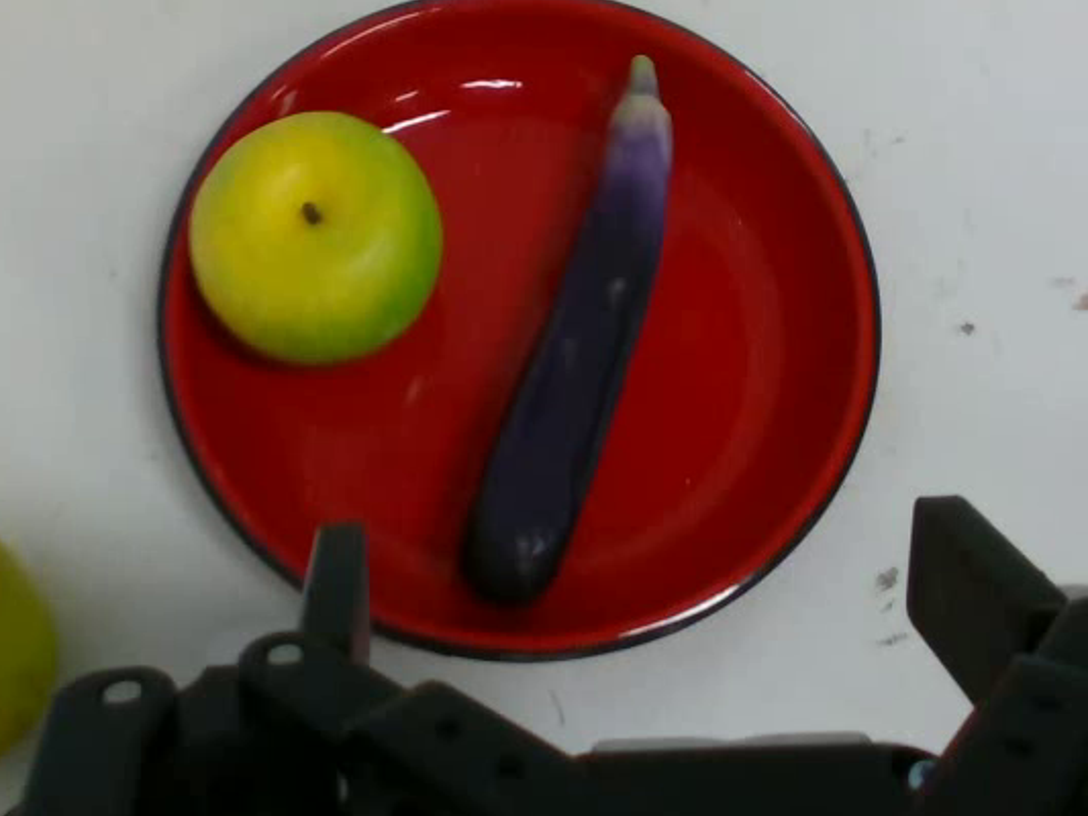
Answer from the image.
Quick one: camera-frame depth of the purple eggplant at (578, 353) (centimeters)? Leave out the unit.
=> 40.0
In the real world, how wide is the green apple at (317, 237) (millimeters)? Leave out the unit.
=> 82
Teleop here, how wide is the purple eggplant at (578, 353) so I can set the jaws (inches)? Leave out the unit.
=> 1.2
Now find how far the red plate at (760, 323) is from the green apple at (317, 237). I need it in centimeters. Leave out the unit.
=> 16.4
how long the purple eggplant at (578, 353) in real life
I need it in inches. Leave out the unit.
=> 7.1
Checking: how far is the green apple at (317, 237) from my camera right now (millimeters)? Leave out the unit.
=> 387
